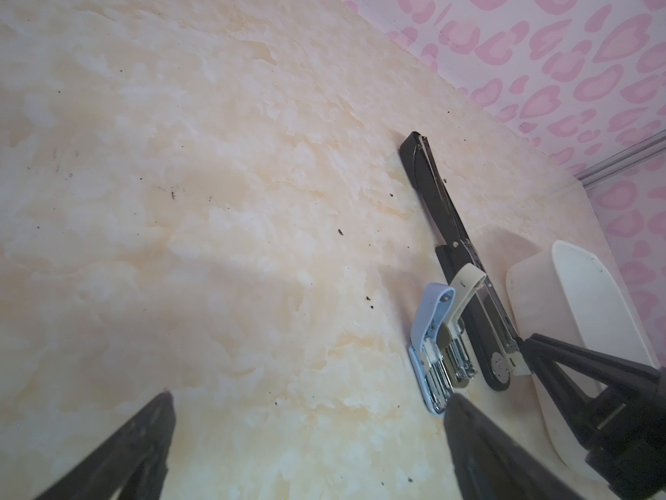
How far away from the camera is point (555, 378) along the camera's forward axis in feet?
0.85

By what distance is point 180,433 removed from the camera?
150 mm

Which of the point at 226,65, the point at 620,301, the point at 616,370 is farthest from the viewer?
the point at 620,301

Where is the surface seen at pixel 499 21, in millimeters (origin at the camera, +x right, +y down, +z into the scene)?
(287, -371, 515)

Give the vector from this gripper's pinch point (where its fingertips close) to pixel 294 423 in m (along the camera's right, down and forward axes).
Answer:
(-0.017, 0.058, 0.093)

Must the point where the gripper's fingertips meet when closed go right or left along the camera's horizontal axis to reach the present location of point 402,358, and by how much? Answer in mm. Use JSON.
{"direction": "right", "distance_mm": 71}

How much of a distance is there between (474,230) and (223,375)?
36.8 cm

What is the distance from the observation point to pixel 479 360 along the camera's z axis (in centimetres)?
31.2

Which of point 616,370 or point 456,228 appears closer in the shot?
point 616,370

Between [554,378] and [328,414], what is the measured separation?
20.3cm

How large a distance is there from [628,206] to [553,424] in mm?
690

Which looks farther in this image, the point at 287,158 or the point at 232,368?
the point at 287,158

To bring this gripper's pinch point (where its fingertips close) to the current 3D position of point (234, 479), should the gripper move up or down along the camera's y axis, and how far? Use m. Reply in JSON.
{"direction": "down", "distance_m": 0.074}

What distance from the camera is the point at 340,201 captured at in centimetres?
28.6

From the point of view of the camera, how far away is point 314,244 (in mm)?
248

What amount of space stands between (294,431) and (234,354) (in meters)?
0.06

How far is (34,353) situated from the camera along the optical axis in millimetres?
127

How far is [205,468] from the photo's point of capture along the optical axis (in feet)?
0.50

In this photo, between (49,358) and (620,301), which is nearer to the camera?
(49,358)

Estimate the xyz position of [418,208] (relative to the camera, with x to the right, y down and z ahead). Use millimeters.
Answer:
(102, -47, 354)

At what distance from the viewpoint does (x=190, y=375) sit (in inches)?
6.39

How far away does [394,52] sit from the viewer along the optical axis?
0.48 meters

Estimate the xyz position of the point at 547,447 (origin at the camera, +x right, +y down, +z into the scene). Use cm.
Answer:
(22.6, 19.6, 32.0)

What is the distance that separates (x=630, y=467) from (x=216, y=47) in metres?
0.47

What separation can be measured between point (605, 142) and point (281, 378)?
3.037 ft

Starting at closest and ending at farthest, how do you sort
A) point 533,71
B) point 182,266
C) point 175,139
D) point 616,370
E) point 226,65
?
point 182,266, point 175,139, point 616,370, point 226,65, point 533,71

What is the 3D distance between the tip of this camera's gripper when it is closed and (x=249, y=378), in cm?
10.2
